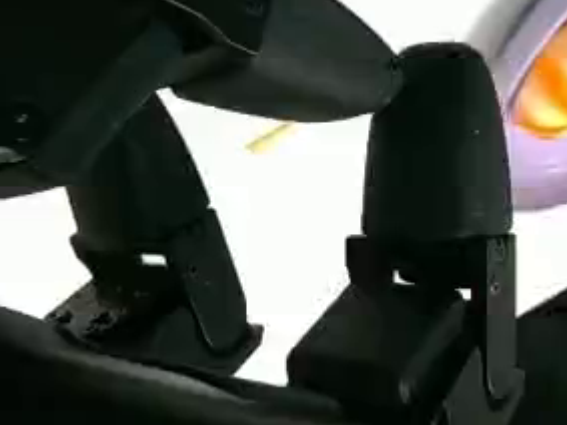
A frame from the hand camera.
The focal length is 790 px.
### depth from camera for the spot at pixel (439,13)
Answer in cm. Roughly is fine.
Estimated at 30 centimeters.

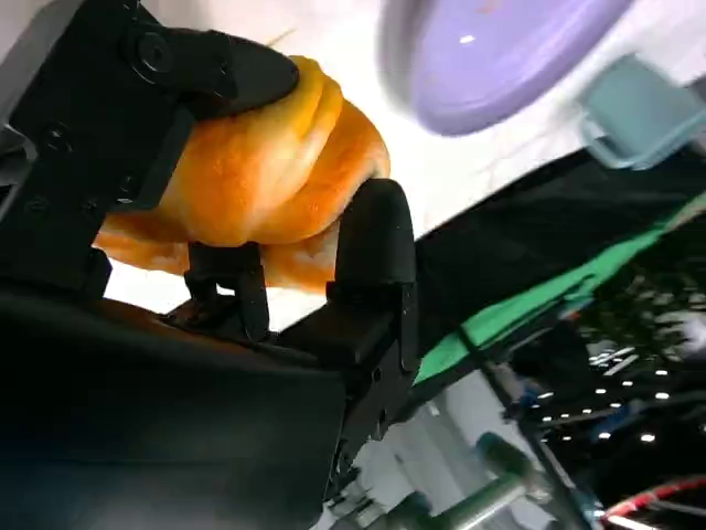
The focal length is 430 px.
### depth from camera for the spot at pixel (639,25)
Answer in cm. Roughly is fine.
Estimated at 39 centimeters.

